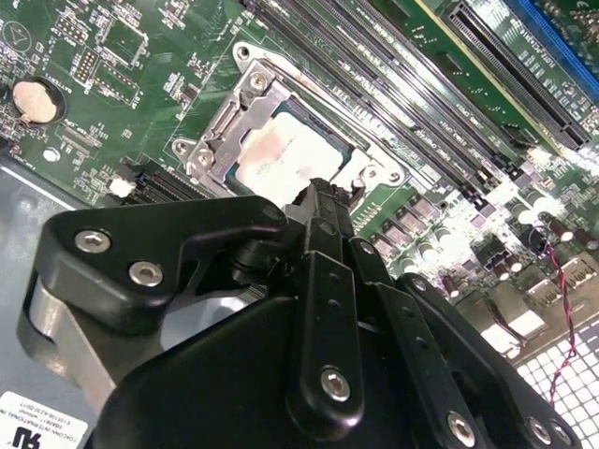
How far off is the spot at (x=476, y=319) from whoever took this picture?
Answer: 21.0 centimeters.
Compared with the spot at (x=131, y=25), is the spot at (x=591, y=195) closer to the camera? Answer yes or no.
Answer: No.
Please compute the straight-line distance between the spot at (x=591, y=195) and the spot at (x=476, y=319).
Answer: Roughly 8.8 centimeters in a straight line.
